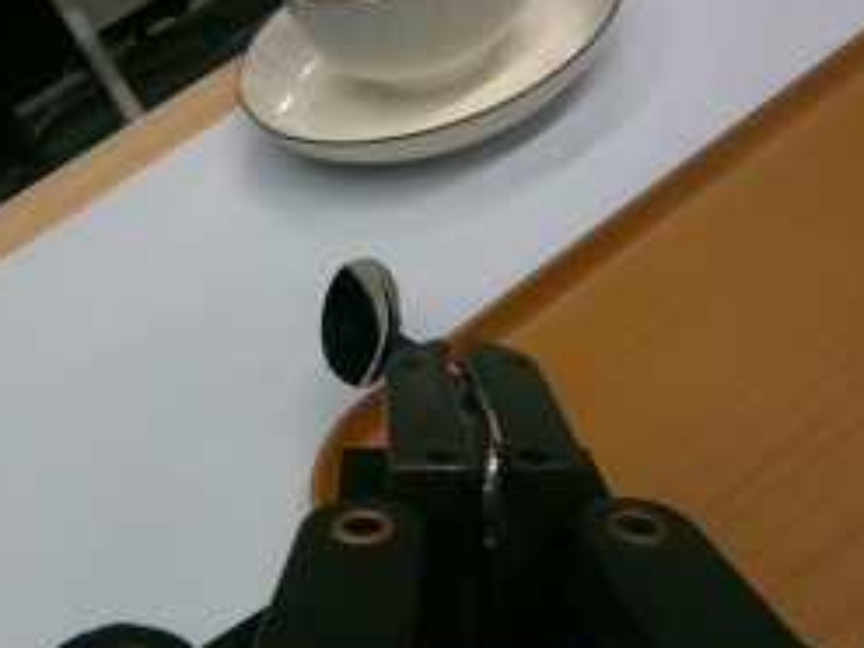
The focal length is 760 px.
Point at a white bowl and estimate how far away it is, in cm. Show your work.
Position in the image: (404, 22)
Opposite edges: (299, 26), (508, 26)
Apparent span = 508 - 299 = 209 px
True span ~ 8.8 cm
Distance from the camera = focal length * true span / apparent span = 760 * 8.8 / 209 = 32.0 cm
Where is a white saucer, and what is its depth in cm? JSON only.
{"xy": [337, 117], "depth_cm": 36.1}
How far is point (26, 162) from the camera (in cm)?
160.1
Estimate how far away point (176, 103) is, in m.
0.483
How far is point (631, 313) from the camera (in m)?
0.250
